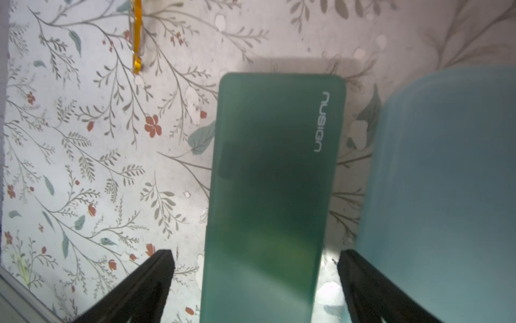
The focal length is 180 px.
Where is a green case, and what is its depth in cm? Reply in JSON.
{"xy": [267, 181], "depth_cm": 10.6}
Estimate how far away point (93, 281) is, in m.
0.196
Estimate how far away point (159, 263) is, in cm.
8.6
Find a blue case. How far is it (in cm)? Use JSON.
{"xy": [446, 181], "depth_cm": 9.5}
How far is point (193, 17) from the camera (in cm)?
13.5
